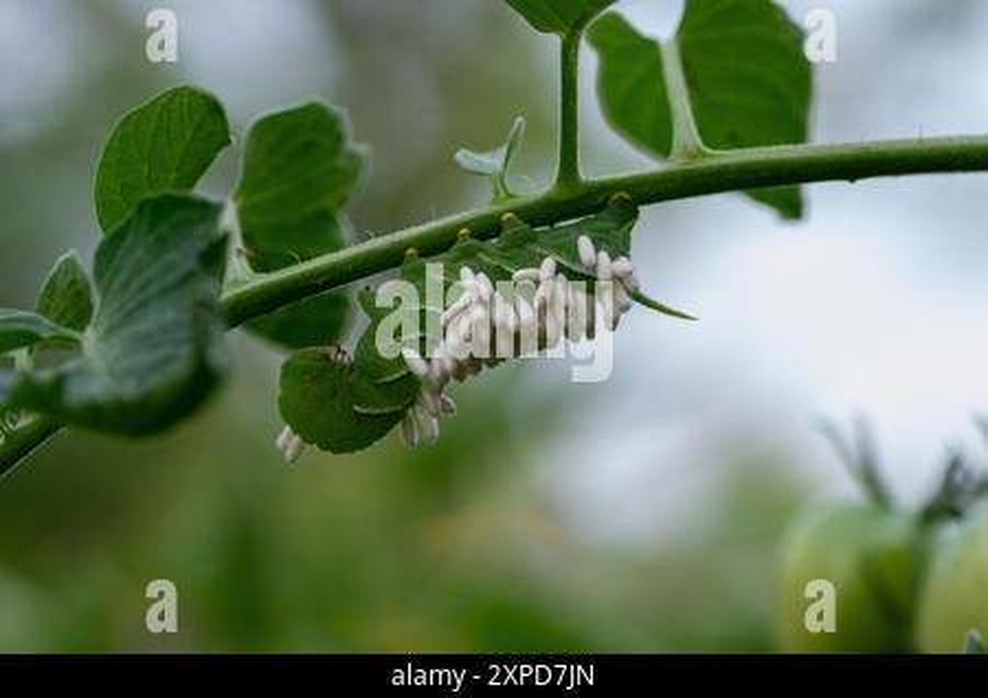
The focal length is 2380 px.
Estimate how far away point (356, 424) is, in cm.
38.2
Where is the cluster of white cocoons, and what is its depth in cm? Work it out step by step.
Position in the image: (506, 332)
Edges: (286, 459), (629, 262)
Apparent size = sqrt((629 - 286)^2 + (459 - 262)^2) = 396 px
Real size ≈ 6.0 cm
Distance = focal length * real size / apparent size = 2380 * 6.0 / 396 = 36.1 cm
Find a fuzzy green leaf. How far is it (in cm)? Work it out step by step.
Position in the image: (297, 211)
Edges: (297, 108), (297, 347)
Apparent size = 347 - 108 = 239 px
Real size ≈ 4.5 cm
Distance = focal length * real size / apparent size = 2380 * 4.5 / 239 = 44.8 cm
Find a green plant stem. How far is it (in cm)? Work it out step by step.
Position in the image: (569, 110)
Edges: (567, 187), (571, 31)
Apparent size = sqrt((571 - 567)^2 + (187 - 31)^2) = 156 px
Real size ≈ 2.5 cm
Distance = focal length * real size / apparent size = 2380 * 2.5 / 156 = 38.1 cm
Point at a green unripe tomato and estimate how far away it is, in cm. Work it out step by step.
Position in the image: (850, 578)
Edges: (820, 653), (879, 508)
Apparent size = sqrt((879 - 820)^2 + (653 - 508)^2) = 157 px
Real size ≈ 3.8 cm
Distance = focal length * real size / apparent size = 2380 * 3.8 / 157 = 57.6 cm
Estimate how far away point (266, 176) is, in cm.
43.9
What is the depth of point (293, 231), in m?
0.442
